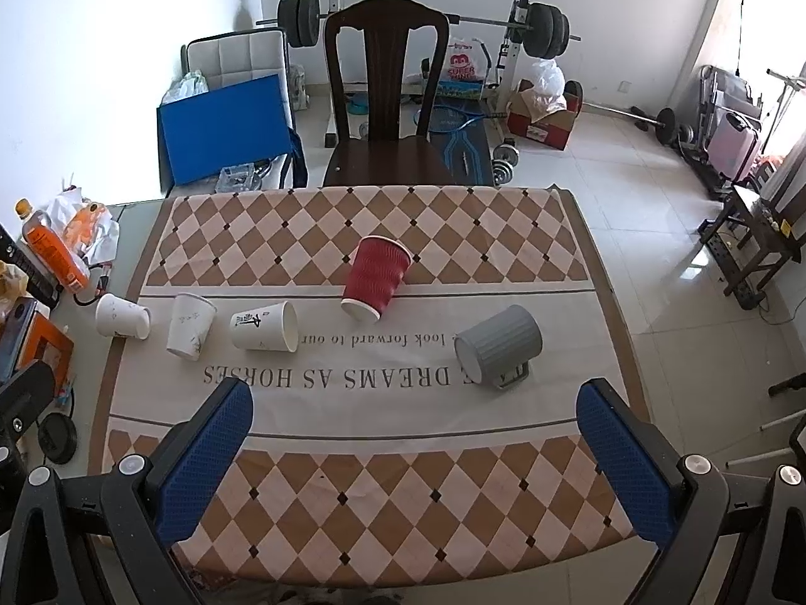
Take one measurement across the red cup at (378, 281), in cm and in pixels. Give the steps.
Real size: about 7.6 cm
Edge pixels: (351, 267), (396, 290)
Size in pixels = sqrt((396 - 351)^2 + (290 - 267)^2) = 51 px
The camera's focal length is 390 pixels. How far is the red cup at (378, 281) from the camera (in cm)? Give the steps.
Depth = focal length * real size / size in pixels = 390 * 7.6 / 51 = 58.1 cm
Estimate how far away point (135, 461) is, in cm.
6.7
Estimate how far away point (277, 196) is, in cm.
74.6
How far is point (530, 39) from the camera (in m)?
1.744
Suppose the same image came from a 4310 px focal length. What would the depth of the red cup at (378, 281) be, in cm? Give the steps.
Depth = focal length * real size / size in pixels = 4310 * 7.6 / 51 = 642.3 cm
